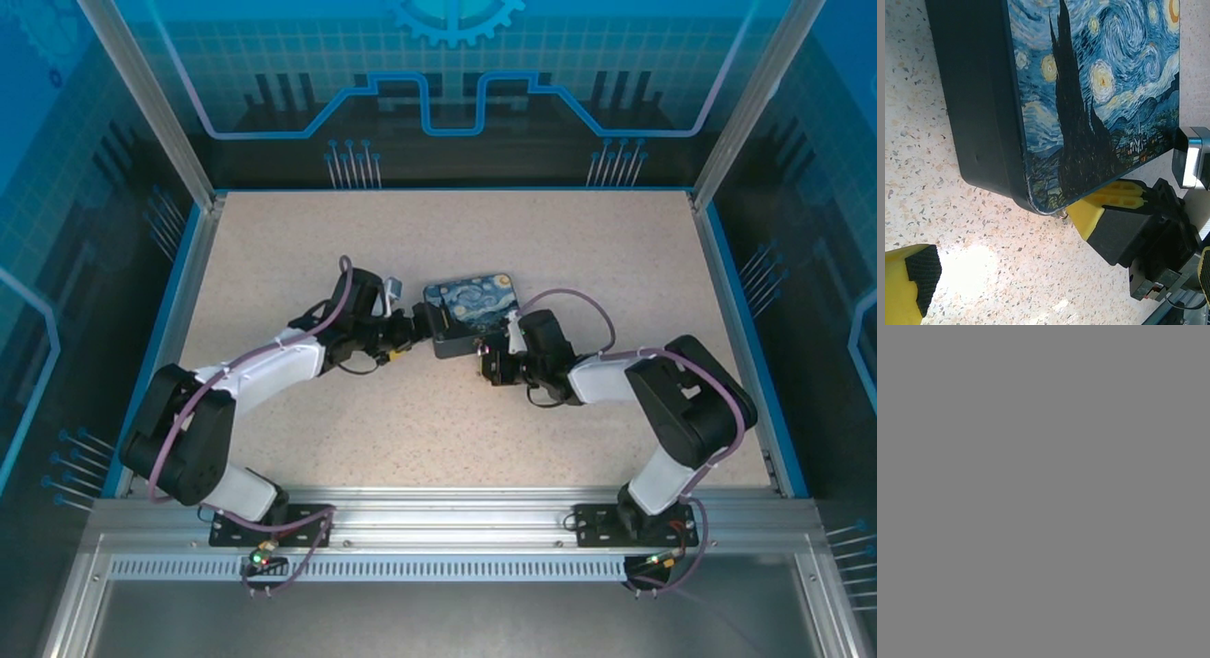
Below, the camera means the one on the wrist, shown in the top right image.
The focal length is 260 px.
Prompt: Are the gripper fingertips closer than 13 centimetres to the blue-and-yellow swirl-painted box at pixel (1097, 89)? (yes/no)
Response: yes

